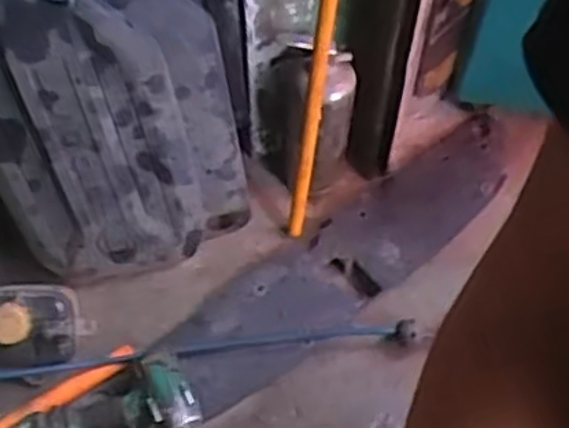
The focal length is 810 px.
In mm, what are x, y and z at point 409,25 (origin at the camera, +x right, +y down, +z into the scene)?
(217, -328, 1400)

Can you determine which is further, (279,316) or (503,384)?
(279,316)

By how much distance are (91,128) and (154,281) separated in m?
0.398

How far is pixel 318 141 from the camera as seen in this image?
1472mm

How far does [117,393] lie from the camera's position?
1.377m

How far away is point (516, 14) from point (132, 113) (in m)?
0.783

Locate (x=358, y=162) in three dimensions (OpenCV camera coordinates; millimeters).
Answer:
(151, -105, 1646)

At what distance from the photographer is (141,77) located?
118.6cm

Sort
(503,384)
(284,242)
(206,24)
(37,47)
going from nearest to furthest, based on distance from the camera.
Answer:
(503,384) → (37,47) → (206,24) → (284,242)

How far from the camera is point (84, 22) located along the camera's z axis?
107.3 cm

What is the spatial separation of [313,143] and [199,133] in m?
0.217

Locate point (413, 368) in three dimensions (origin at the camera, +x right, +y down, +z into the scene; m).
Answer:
(0.225, 0.270, 1.413)

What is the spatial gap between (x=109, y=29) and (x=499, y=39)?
826mm

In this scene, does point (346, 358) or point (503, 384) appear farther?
point (346, 358)

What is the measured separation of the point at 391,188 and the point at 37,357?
732mm

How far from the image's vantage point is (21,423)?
1.310 m

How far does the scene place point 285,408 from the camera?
4.530 ft

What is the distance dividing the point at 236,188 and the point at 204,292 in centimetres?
24.1

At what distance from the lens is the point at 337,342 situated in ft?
4.776

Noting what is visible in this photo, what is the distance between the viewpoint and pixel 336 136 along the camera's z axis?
4.886ft

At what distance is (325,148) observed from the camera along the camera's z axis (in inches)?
59.44

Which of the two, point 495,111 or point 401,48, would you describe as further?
point 495,111

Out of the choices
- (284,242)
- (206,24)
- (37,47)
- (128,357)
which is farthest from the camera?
(284,242)
